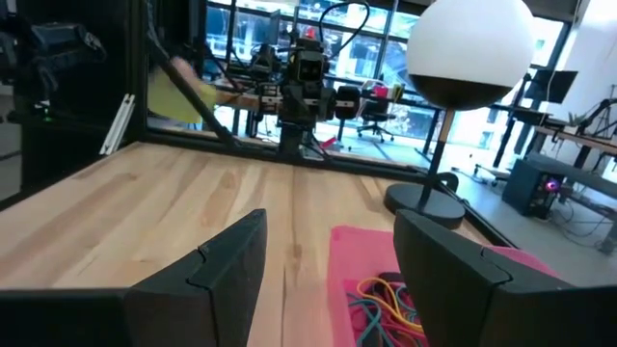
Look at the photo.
the point at (215, 288) distance from viewpoint (cm) ... 6.0
the point at (593, 16) camera range (cm) ... 343.3
3D distance between the point at (242, 230) and the point at (593, 16) (cm) ... 493.3
depth of the point at (460, 53) (cm) ... 49.4
est. distance the point at (403, 110) to the point at (215, 288) (cm) ... 488.1
